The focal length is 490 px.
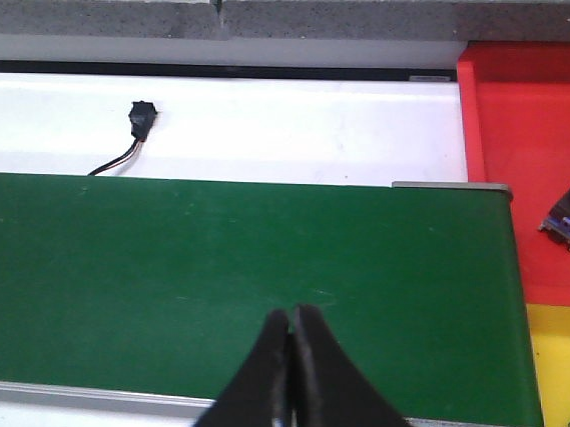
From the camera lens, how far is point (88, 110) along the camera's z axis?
19.39 inches

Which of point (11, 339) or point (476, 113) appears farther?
point (476, 113)

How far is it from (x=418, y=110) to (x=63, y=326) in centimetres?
34.4

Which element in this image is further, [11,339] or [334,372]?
[11,339]

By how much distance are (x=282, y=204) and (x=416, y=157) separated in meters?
0.156

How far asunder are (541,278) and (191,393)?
259 mm

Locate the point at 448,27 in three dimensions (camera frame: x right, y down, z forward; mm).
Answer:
(137, -156, 415)

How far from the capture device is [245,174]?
0.436 meters

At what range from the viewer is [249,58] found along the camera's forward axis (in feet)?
1.603

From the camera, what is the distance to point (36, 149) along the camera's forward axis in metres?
0.471

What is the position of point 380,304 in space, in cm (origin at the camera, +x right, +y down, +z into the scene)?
(5.7, 5.4, 29.4)

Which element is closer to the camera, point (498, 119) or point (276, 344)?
point (276, 344)

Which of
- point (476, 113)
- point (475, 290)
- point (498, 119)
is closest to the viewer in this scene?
point (475, 290)

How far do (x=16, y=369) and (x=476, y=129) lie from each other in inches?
14.55

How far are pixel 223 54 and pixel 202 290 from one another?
0.886 ft

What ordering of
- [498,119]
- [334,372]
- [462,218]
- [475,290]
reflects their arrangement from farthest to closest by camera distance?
1. [498,119]
2. [462,218]
3. [475,290]
4. [334,372]

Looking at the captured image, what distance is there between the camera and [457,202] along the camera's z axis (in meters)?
0.325

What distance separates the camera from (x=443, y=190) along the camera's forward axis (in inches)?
13.01

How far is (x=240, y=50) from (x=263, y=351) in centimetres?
42.9

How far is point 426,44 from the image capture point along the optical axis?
444 mm

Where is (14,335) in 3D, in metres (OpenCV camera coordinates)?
(-0.165, 0.074, 0.304)

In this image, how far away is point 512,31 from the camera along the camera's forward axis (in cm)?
41.0

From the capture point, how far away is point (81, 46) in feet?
1.636
